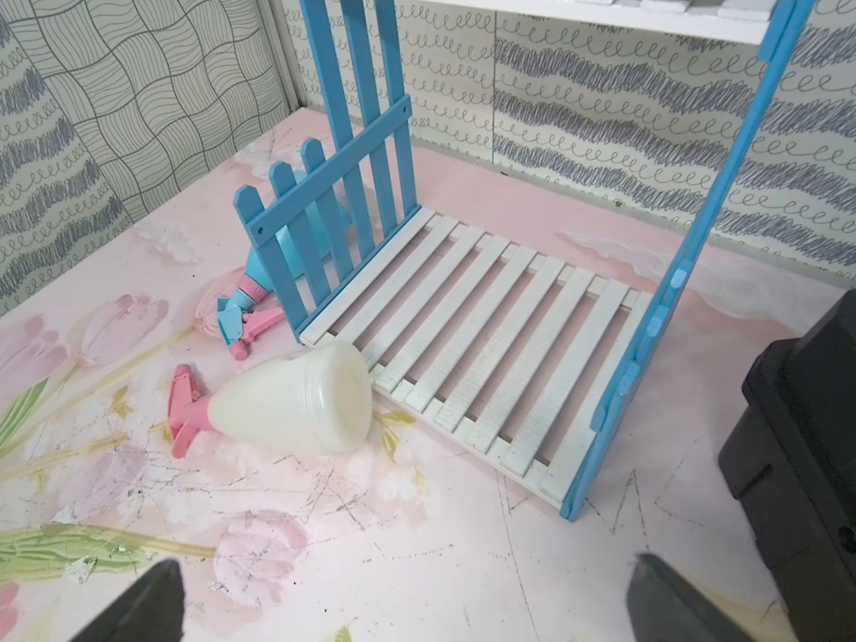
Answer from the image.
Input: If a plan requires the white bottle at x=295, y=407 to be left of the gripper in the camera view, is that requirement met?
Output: yes
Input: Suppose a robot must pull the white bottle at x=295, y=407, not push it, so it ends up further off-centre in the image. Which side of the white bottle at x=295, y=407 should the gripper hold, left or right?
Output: left
